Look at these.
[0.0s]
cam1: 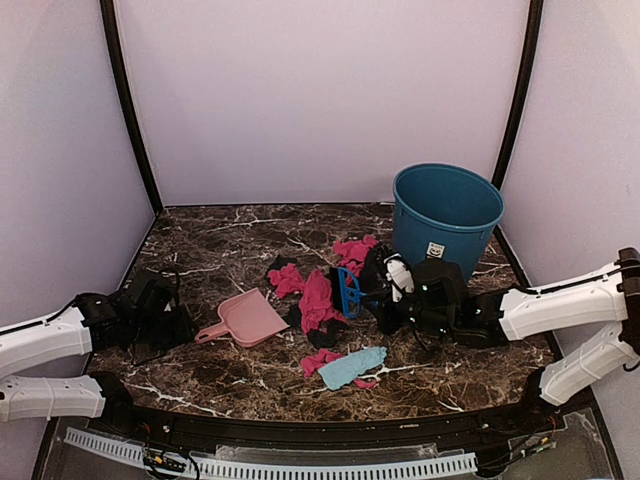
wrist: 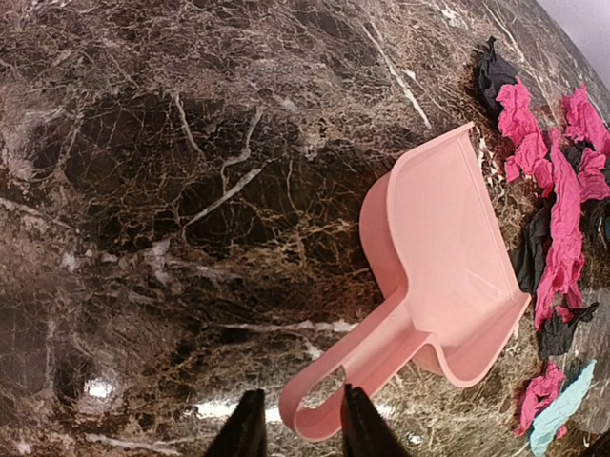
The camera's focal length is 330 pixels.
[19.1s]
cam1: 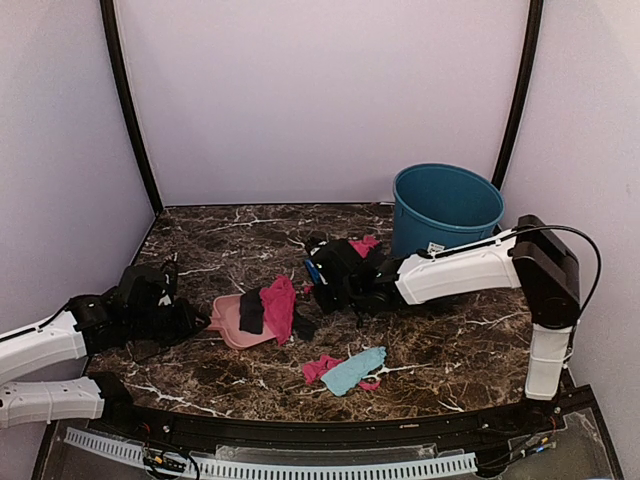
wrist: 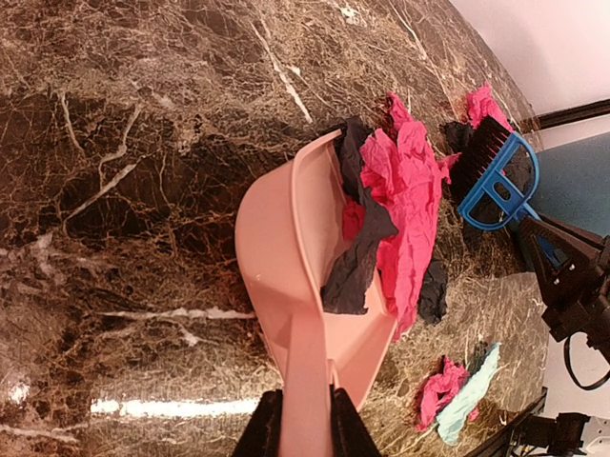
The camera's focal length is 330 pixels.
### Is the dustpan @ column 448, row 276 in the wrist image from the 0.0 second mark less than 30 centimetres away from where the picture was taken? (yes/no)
yes

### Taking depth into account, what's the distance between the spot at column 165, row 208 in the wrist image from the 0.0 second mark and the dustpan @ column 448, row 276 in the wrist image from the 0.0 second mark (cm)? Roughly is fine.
approx. 16 centimetres

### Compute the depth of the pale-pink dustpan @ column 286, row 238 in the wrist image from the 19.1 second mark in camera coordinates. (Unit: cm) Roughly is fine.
approx. 12 centimetres

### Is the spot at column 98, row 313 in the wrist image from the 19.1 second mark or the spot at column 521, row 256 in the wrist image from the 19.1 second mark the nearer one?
the spot at column 98, row 313 in the wrist image from the 19.1 second mark

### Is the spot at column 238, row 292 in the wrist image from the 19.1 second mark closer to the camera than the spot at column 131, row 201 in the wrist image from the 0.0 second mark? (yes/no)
no

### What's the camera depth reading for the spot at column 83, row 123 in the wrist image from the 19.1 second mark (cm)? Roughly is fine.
approx. 14 centimetres

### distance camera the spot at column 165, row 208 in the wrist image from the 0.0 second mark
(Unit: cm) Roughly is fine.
approx. 14 centimetres

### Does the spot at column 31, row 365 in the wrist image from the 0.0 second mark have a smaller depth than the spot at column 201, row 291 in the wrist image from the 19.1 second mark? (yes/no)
yes

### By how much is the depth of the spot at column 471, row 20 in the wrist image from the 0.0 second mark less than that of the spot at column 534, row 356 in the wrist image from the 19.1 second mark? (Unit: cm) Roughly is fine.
25 centimetres

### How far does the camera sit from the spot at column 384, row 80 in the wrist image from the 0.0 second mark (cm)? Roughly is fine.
approx. 19 centimetres

